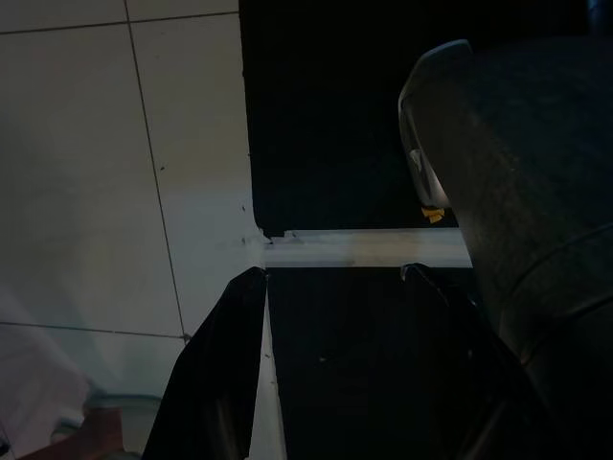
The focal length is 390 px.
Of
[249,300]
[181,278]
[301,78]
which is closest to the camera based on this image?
[249,300]

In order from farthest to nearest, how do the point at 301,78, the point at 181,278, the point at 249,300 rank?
1. the point at 181,278
2. the point at 301,78
3. the point at 249,300

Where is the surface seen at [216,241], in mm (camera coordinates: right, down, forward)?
(-140, 21, 593)

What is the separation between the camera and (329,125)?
0.495 meters

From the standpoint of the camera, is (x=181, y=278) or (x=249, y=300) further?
(x=181, y=278)

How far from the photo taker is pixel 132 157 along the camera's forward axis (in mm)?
582

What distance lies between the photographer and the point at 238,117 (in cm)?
52.5

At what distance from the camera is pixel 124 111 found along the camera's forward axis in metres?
0.562

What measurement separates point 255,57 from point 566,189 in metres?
0.476

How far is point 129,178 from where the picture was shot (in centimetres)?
59.4

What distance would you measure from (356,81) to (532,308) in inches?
17.14

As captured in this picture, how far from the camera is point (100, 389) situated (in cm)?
74.8

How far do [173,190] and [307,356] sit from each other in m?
0.327

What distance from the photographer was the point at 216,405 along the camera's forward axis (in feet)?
0.220

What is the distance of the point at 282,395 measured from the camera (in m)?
0.655

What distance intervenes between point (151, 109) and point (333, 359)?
454mm

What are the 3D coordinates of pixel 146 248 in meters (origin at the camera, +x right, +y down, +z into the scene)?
(-0.261, 0.033, 0.627)

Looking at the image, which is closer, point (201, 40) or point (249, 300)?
point (249, 300)

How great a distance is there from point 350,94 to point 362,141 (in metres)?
0.058

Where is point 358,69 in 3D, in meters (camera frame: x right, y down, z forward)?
(0.057, -0.187, 0.467)

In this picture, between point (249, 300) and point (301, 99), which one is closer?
point (249, 300)

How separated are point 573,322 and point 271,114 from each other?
1.568 feet

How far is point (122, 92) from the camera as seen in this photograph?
0.554 meters
